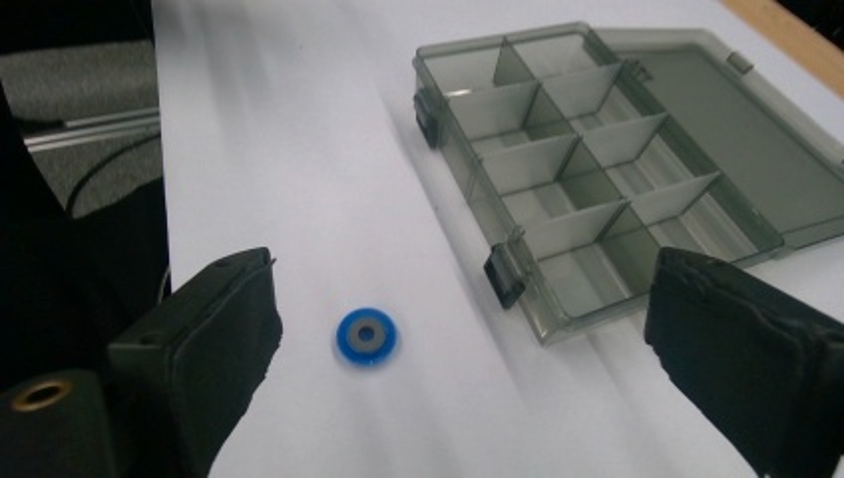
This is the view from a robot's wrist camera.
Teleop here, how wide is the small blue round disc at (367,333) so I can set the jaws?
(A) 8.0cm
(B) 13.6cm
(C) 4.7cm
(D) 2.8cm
(D)
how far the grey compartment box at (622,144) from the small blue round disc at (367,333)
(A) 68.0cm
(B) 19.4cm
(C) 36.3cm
(B)
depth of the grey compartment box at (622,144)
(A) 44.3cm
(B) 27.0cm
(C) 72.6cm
(B)
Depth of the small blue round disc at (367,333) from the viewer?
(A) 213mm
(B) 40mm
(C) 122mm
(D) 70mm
(A)
